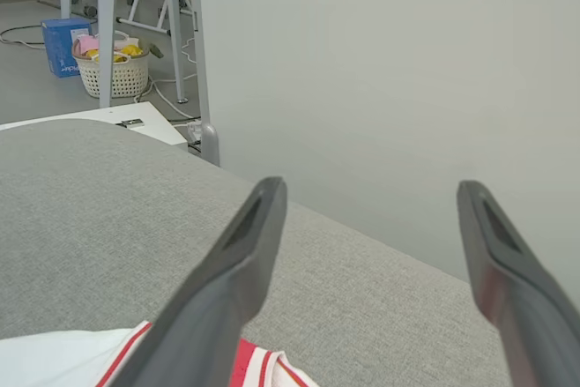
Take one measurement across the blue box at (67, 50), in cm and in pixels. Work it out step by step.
Physical size ≈ 21.1 cm
Edge pixels: (65, 19), (69, 76)
Apparent size = sqrt((69 - 65)^2 + (76 - 19)^2) = 57 px
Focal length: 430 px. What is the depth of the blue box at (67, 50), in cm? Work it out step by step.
Distance from the camera = focal length * physical size / apparent size = 430 * 21.1 / 57 = 159.2 cm
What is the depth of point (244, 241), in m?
0.085
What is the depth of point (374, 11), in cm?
53.7
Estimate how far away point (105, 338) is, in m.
0.271
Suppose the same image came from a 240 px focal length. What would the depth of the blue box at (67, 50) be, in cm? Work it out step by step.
Distance from the camera = focal length * physical size / apparent size = 240 * 21.1 / 57 = 88.8 cm
